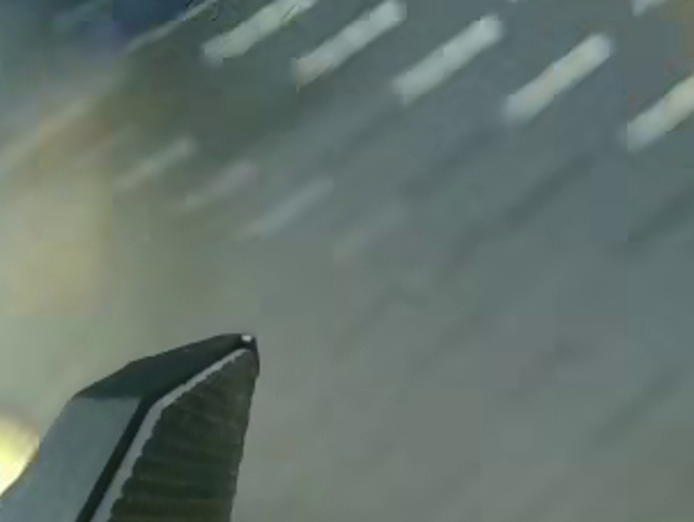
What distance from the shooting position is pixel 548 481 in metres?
0.204

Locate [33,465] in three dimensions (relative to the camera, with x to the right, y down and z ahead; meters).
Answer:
(-0.024, 0.016, 0.075)

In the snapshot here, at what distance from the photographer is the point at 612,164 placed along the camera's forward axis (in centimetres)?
16.4

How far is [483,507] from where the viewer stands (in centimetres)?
22.1

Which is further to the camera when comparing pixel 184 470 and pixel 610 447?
pixel 610 447

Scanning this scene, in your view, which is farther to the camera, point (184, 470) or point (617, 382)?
point (617, 382)

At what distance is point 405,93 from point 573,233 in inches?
1.70

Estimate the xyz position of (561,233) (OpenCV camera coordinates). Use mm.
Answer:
(42, -5, 176)

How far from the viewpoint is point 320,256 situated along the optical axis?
0.684 ft

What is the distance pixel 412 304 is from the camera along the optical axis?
0.660 ft

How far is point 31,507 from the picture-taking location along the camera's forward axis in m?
0.070

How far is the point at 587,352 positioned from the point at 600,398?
0.011 m

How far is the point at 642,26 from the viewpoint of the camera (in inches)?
5.90

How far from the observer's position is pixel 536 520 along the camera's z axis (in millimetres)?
213

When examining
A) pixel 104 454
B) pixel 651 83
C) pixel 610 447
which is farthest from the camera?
pixel 610 447

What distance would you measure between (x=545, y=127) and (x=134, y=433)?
0.374 ft

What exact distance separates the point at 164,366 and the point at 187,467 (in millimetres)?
12

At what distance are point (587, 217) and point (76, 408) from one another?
11.6cm

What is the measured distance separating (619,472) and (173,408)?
0.137 m

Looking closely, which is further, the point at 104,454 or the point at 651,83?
the point at 651,83

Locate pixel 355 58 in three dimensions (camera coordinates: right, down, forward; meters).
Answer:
(0.002, -0.040, 0.183)

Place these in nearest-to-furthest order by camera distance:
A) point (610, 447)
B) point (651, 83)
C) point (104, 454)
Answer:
point (104, 454), point (651, 83), point (610, 447)

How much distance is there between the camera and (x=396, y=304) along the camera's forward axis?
204mm
